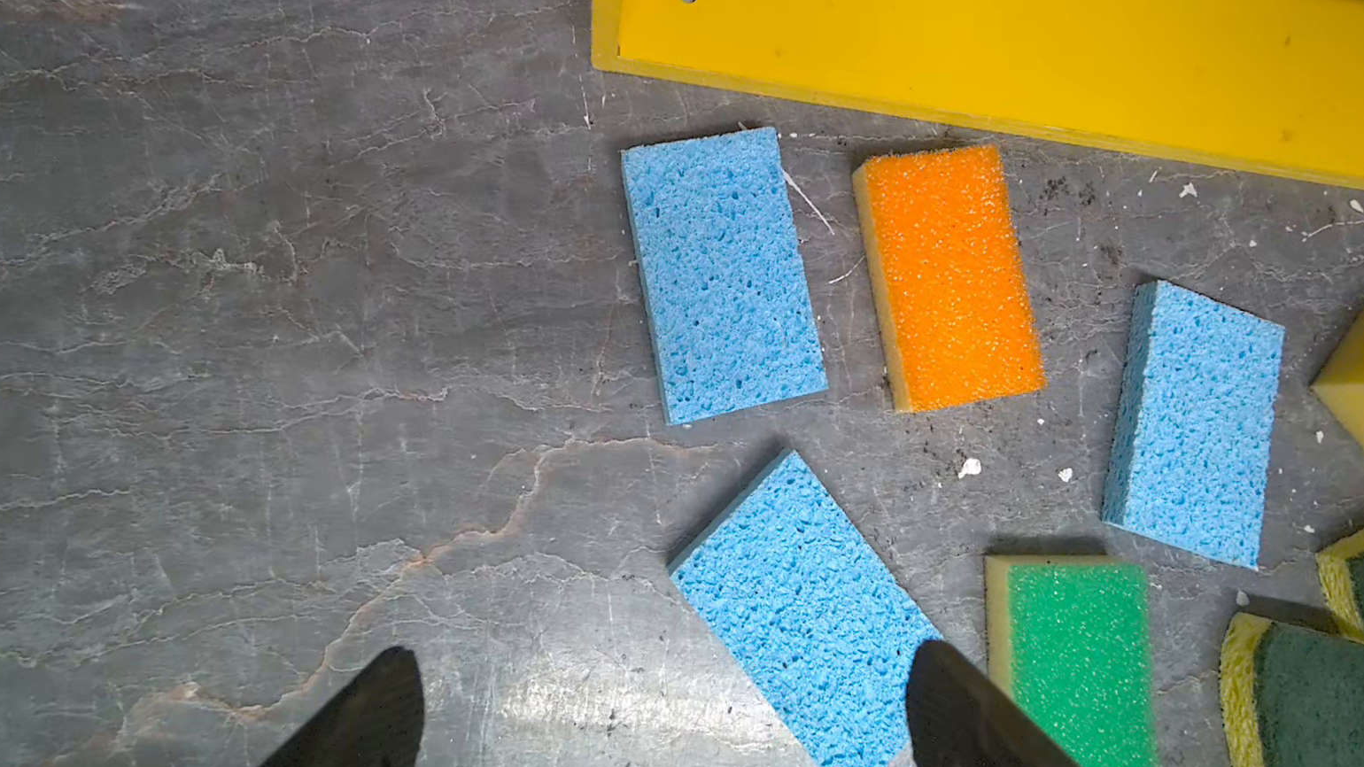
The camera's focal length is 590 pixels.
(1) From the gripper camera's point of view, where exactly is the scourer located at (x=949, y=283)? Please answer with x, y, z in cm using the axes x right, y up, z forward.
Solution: (13.4, 2.9, 28.0)
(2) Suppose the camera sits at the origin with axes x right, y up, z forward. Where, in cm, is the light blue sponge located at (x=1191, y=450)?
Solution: (26.1, -4.7, 29.4)
